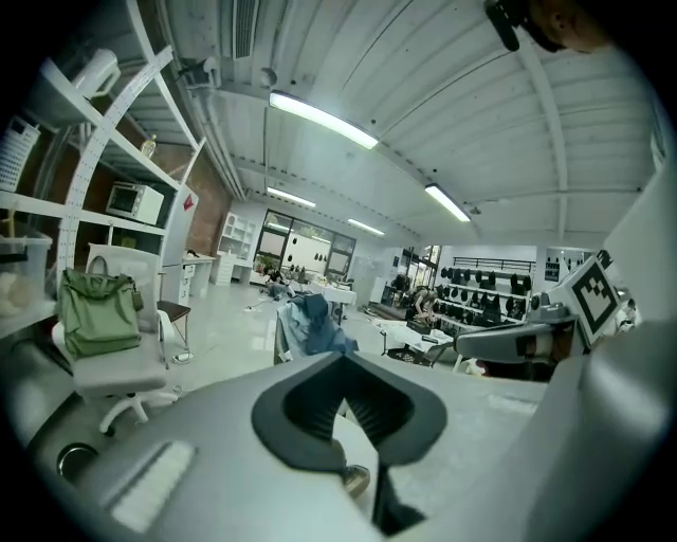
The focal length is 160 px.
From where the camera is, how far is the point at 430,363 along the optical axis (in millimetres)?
1436

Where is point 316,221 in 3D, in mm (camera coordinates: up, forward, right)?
(1498, 4527, -702)

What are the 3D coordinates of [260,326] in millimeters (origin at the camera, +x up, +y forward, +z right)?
(-781, 2121, -1163)

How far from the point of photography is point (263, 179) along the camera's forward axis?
11.032 ft

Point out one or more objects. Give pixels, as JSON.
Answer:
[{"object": "case", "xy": [359, 480]}]

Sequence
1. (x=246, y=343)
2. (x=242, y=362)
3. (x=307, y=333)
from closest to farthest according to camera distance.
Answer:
(x=307, y=333)
(x=242, y=362)
(x=246, y=343)

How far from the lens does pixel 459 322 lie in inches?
107.44

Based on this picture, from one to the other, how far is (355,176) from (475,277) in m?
3.053

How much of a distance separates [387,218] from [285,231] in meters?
2.914

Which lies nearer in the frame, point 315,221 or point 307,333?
point 307,333

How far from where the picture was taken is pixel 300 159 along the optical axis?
8.241 ft

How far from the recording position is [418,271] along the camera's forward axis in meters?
4.471

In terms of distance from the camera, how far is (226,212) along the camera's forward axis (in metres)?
3.844

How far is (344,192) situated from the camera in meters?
3.383

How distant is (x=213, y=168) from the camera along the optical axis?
2.349 metres

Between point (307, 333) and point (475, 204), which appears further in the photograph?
point (475, 204)

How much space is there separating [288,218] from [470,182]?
4.345 meters

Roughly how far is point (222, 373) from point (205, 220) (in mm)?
3325
